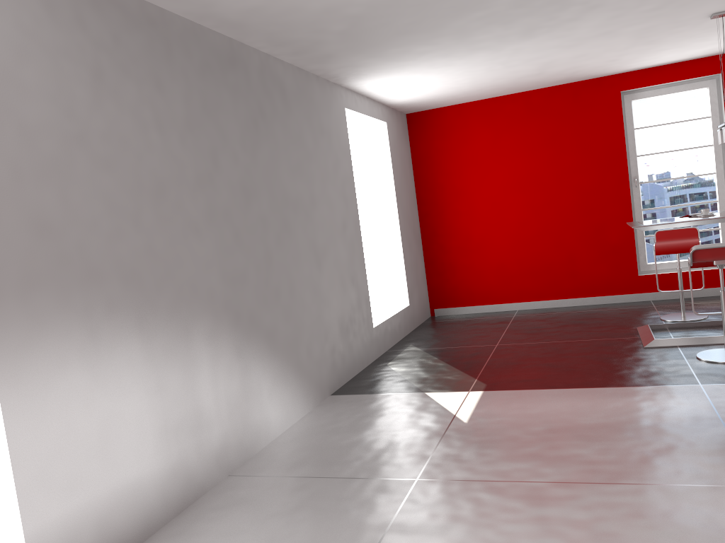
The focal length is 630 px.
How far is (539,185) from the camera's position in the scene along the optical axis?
748cm

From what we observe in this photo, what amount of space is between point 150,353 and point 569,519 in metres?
2.03

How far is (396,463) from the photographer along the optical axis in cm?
340

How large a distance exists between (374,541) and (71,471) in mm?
1264

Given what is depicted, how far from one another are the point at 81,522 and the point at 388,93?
5073 millimetres

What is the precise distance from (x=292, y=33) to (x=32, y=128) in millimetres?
2074

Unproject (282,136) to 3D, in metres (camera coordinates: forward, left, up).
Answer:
(4.60, 0.58, 0.99)

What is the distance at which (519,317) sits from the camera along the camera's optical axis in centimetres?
721

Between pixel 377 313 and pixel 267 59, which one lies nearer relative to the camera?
pixel 267 59

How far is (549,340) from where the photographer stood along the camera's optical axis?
19.2ft

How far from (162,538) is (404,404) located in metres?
2.00

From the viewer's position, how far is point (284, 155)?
4599 mm

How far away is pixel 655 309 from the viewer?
263 inches

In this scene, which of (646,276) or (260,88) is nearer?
(260,88)

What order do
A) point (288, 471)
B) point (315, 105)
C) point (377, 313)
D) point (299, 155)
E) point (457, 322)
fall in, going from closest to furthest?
point (288, 471), point (299, 155), point (315, 105), point (377, 313), point (457, 322)

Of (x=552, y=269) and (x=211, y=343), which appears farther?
(x=552, y=269)

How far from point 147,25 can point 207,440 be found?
2.21 meters

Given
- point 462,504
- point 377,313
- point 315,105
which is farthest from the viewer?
point 377,313

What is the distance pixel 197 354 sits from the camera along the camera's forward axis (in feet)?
11.1

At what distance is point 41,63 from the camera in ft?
8.46

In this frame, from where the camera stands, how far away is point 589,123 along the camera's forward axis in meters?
7.22

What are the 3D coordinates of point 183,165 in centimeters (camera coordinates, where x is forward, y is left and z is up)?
(342, 98, 58)

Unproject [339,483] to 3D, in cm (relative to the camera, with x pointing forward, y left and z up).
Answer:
(324, 12, -109)
